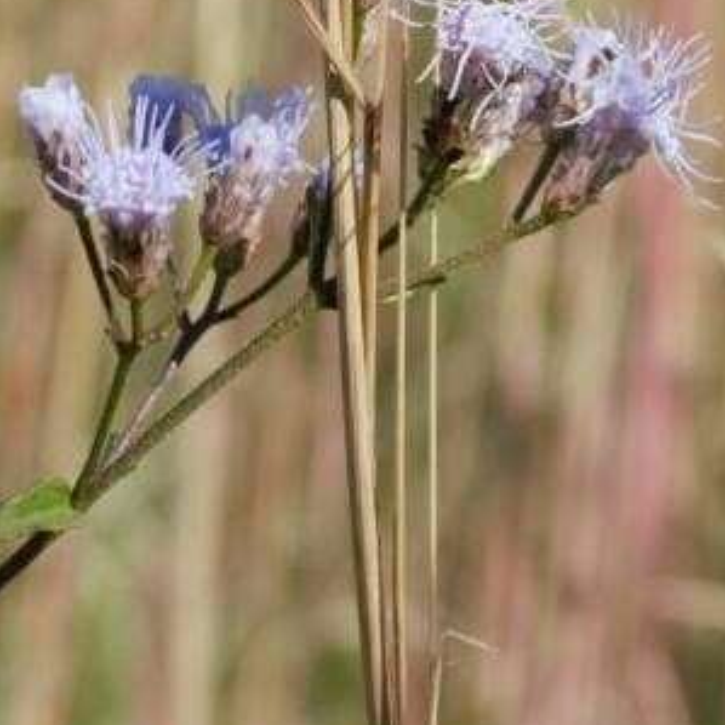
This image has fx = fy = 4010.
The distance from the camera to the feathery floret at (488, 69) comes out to 21cm.
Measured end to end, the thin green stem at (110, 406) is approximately 1cm.
